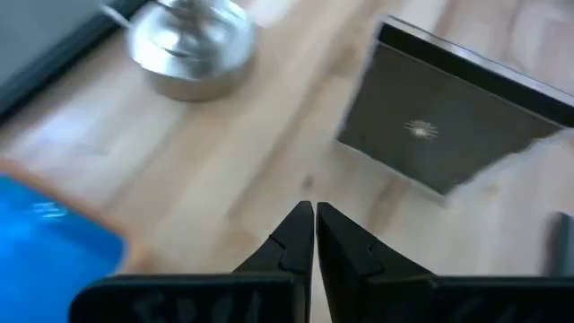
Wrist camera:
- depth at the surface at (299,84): 0.32 meters
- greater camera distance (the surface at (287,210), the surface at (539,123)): the surface at (287,210)
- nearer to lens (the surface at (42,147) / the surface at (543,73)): the surface at (42,147)
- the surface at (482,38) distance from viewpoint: 0.38 meters
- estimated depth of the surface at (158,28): 0.29 meters
